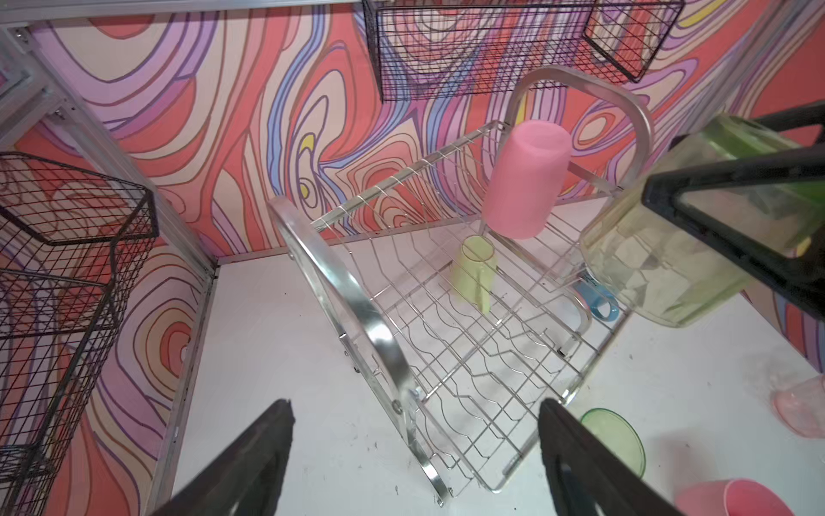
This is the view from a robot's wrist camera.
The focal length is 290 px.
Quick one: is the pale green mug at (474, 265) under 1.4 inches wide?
No.
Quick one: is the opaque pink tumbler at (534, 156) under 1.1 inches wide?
No.
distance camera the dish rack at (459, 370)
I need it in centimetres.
Maybe 53.1 centimetres.
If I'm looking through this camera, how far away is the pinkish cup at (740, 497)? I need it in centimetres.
About 37.2 centimetres.
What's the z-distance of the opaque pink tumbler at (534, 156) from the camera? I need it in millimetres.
Depth: 273 millimetres.
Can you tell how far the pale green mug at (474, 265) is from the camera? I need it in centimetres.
It's 48.1 centimetres away.
